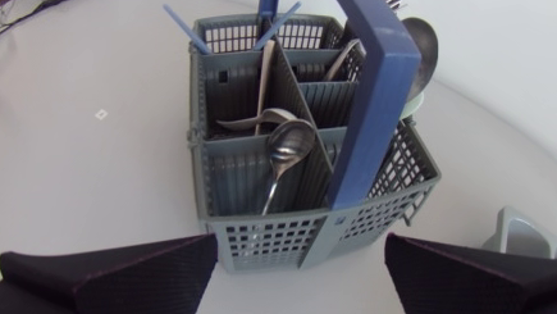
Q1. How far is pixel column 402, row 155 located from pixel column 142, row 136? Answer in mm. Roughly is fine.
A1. 278 millimetres.

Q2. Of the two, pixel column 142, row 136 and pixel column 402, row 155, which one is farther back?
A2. Pixel column 142, row 136.

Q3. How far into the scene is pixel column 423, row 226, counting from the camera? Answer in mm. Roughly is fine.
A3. 276 millimetres.

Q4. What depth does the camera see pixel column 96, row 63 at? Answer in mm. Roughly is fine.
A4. 403 millimetres.

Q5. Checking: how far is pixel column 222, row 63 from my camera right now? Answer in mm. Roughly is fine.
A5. 249 millimetres.

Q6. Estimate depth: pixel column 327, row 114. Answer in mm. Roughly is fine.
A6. 261 millimetres.

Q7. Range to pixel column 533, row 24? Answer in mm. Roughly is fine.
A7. 292 millimetres.

